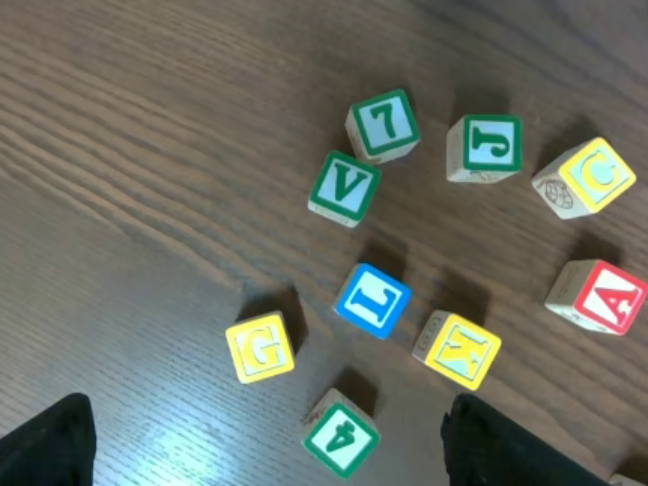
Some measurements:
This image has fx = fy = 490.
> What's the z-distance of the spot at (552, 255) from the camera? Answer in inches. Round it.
12 inches
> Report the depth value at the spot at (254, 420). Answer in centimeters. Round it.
28 centimeters
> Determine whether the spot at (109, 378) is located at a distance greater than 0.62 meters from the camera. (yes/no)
no
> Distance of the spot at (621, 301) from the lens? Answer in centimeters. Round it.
27 centimeters
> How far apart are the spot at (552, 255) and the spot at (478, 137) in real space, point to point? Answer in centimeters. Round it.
8 centimeters
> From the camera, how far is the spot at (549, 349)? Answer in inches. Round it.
11 inches
